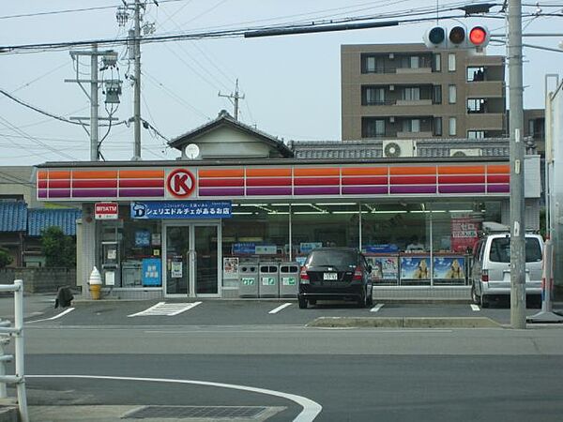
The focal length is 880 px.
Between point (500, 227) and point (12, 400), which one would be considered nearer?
point (12, 400)

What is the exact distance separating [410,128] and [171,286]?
138 feet

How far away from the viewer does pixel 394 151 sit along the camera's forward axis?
1522 inches

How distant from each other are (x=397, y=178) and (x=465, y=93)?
41384 millimetres

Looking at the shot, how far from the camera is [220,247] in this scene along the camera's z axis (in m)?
28.2

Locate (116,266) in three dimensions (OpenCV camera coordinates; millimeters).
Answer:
(-5316, 1802, 28469)

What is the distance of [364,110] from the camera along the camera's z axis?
67000 mm

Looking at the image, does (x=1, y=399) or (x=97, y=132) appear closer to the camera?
(x=1, y=399)

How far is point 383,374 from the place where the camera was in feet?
38.9

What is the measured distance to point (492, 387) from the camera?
10.6 meters

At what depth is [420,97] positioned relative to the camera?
67312mm

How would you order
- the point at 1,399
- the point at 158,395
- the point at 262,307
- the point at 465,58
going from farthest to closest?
the point at 465,58 → the point at 262,307 → the point at 158,395 → the point at 1,399

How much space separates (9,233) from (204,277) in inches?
950

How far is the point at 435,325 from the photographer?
1945 cm

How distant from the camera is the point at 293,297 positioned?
27.2 metres

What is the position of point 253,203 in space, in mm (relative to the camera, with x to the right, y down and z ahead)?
(-894, -227, 28484)

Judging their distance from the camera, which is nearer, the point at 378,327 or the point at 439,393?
the point at 439,393

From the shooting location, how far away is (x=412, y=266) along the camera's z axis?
2802cm

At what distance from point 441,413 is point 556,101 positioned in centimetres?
2395

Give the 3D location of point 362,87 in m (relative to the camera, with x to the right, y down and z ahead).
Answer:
(6.18, -9.40, 67.19)

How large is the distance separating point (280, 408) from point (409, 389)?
1.88 m

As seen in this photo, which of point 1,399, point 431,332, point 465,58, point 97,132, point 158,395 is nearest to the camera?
point 1,399

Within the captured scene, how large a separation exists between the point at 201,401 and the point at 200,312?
47.2 feet
